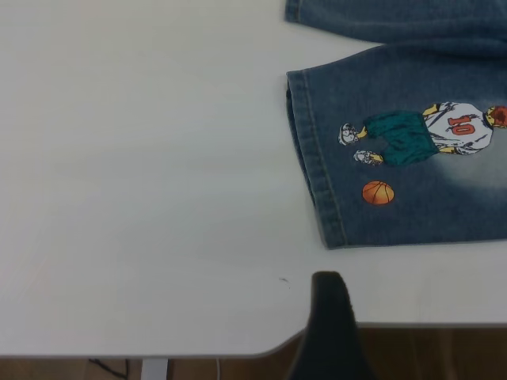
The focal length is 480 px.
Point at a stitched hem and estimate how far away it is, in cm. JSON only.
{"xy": [299, 111], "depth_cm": 44.1}
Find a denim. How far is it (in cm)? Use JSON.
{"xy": [442, 70], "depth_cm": 45.9}
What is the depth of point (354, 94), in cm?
45.1
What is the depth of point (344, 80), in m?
0.459
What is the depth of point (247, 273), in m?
0.375
